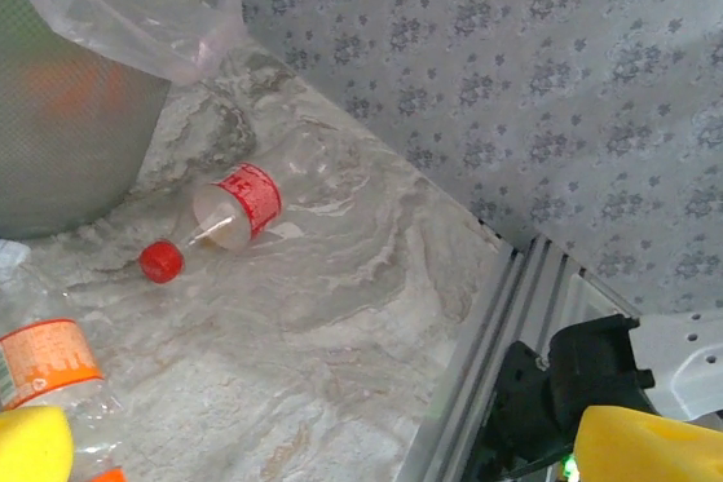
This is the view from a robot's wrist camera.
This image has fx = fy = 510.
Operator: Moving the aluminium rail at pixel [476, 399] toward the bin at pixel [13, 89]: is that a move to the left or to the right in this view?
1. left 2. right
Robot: 1. left
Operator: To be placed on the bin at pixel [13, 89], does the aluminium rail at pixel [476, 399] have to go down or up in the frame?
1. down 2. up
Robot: 2. up
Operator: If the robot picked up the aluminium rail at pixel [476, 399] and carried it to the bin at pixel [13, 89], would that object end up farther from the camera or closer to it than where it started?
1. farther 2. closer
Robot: 2. closer
